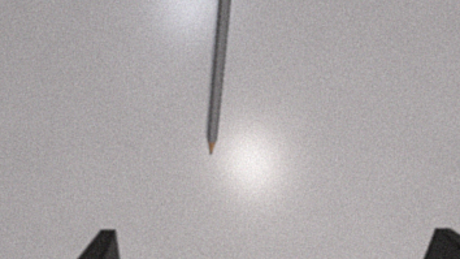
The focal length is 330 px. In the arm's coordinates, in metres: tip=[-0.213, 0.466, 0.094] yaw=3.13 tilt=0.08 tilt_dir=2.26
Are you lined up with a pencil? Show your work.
Pencil: at (220, 52)
Spot straight below the gripper: (223, 101)
Error right in the image ≈ -0.003 m
Error up in the image ≈ 0.037 m
Image right, in the arm's axes = (cos(yaw), sin(yaw)) = (cos(3.13), sin(3.13)) = (-1.000, 0.012)
Image up, in the arm's axes = (-sin(yaw), cos(yaw)) = (-0.012, -1.000)
Move = error right × image right + error up × image up = -0.003 × (-1.000, 0.012) + 0.037 × (-0.012, -1.000) = (0.003, -0.037) m
New position = tip + move = (-0.213, 0.466) + (0.003, -0.037) = (-0.210, 0.429) m
Length of the move = √(0.003² + (-0.037)²) = 0.037 m
Lined up (within 0.02 m)? 0.037 ≥ 0.02, so no
